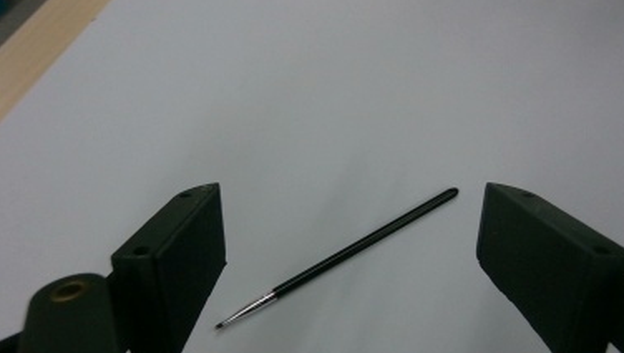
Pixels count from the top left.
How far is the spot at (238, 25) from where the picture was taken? 28 centimeters.
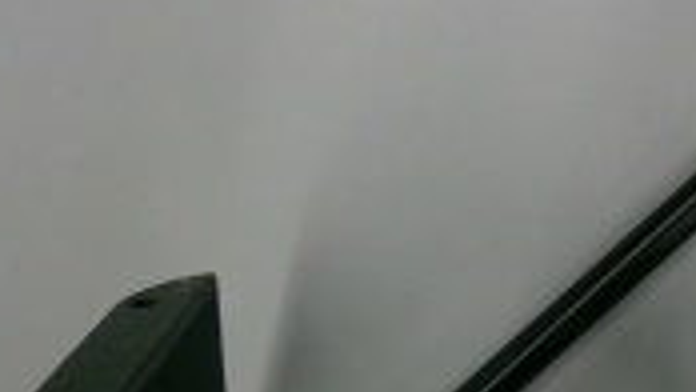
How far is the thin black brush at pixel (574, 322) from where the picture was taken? 12 centimeters.
